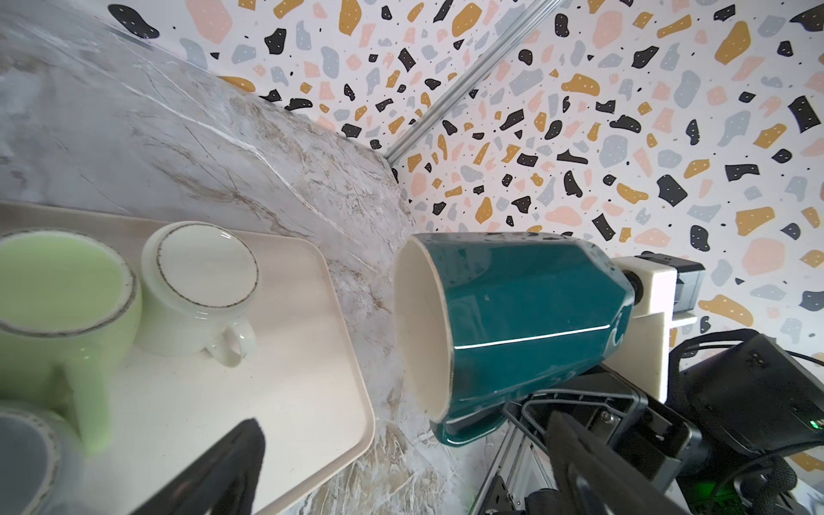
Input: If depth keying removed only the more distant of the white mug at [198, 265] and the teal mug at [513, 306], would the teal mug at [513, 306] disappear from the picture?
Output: No.
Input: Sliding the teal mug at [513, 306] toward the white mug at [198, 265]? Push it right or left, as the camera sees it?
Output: Left.
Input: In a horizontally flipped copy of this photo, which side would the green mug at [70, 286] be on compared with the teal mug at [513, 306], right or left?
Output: Right.
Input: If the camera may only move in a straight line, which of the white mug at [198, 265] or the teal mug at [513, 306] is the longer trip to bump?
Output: The white mug.
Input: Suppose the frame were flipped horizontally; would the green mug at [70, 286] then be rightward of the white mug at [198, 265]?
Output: Yes.
